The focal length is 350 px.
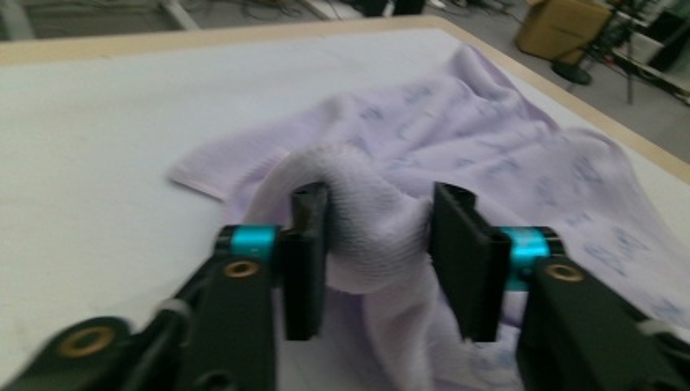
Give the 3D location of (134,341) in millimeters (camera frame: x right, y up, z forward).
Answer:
(-32, -23, 54)

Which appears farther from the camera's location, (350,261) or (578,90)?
(578,90)

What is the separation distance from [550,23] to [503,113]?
256.1 centimetres

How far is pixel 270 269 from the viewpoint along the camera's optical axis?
0.074 meters

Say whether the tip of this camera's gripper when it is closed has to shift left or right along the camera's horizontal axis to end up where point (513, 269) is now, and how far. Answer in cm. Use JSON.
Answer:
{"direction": "right", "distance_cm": 2.6}

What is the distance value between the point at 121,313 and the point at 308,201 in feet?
0.361

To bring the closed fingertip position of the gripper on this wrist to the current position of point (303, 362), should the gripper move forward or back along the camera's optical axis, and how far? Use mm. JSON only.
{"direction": "forward", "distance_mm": 34}

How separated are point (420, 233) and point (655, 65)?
352.0 centimetres

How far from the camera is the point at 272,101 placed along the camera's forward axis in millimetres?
274

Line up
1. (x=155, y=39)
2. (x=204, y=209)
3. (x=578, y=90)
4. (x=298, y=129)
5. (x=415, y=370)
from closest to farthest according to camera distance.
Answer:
(x=415, y=370)
(x=204, y=209)
(x=298, y=129)
(x=155, y=39)
(x=578, y=90)

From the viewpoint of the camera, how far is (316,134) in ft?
0.811

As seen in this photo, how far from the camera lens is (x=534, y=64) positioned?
7.617 ft

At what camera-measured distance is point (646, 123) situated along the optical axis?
203.0 centimetres

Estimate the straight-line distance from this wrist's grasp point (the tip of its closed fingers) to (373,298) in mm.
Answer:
32

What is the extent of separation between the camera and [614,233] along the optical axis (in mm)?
241

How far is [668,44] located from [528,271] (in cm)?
350.5

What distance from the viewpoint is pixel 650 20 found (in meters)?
2.579

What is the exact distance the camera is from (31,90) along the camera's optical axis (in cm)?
22.3

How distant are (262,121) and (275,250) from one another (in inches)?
7.62

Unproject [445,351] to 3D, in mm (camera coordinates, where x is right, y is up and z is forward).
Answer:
(40, -62, 138)

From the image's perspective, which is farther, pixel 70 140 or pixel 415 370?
pixel 70 140

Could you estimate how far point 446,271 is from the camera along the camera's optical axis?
9.3cm

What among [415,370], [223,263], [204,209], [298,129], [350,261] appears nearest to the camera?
[223,263]

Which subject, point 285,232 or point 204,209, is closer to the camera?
point 285,232

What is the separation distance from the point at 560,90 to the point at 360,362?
17.90 inches

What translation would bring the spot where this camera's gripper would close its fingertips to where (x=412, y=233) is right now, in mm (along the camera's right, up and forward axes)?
(10, -5, -6)

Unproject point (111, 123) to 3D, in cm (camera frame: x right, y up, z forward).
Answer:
(-14.5, 4.4, 21.9)
